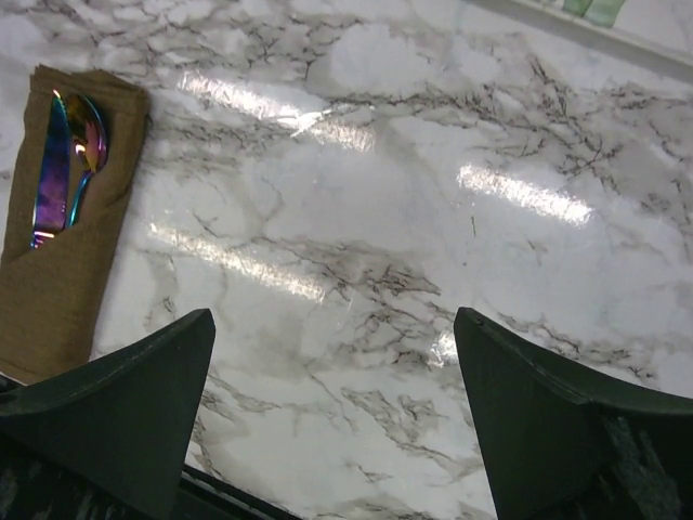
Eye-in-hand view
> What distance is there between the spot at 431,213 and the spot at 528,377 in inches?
I get 7.7 inches.
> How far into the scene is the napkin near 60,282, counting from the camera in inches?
I'd say 12.3 inches.
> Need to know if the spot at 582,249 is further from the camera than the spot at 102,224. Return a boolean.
false
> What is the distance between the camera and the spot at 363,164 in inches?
Looks like 11.1 inches.
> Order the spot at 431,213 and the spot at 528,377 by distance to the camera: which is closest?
It looks like the spot at 528,377 is nearer.
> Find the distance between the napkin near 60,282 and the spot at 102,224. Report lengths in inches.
Straight line: 2.2 inches.
